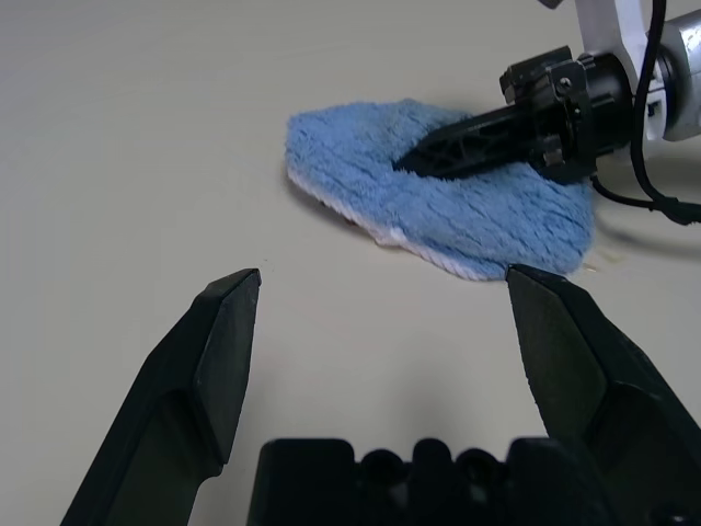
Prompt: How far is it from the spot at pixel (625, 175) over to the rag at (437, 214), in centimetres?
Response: 16.0 centimetres

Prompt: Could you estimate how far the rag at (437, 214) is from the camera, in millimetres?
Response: 244 millimetres

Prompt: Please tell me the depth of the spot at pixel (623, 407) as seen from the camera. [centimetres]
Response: 7.7 centimetres

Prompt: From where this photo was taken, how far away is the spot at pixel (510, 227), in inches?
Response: 9.5 inches

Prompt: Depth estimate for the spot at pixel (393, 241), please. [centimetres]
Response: 25.4 centimetres

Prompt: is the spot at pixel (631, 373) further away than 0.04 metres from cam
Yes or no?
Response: yes

